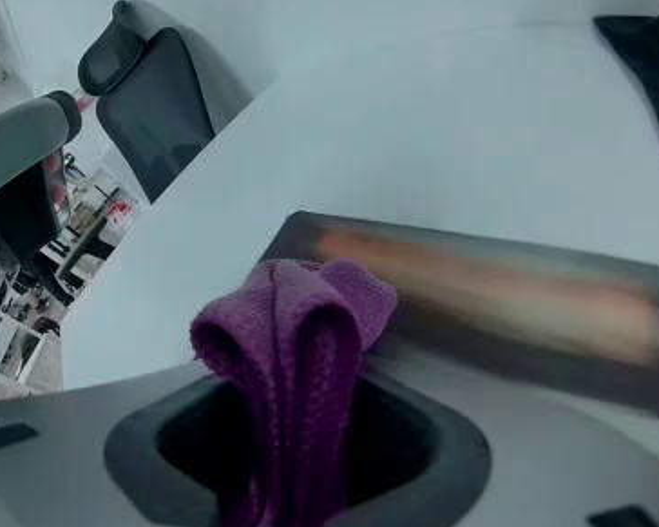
Is point x=138, y=218 out past 260 cm from the camera?
No.
camera to point x=200, y=9 distance pls
Use cm.
37.6 cm.
Looking at this photo, what's the depth of point x=533, y=13, in cm?
19.7 cm.
Estimate how far from the lens point x=78, y=361 is. Use cm.
23.8 cm.
What's the distance to point x=93, y=359 from the camera position, in cm?
22.7 cm.
